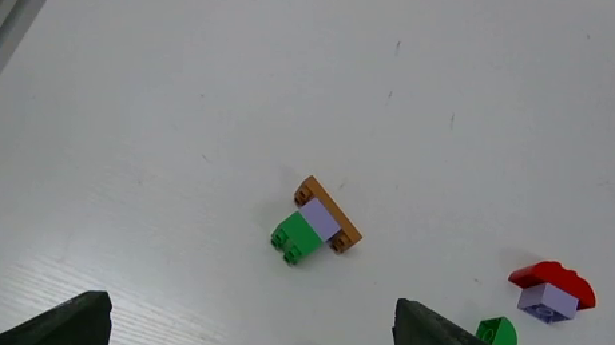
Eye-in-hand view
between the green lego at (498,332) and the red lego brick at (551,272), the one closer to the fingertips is the green lego.
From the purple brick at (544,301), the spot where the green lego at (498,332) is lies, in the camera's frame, 5 centimetres left, 2 centimetres down and 2 centimetres back.
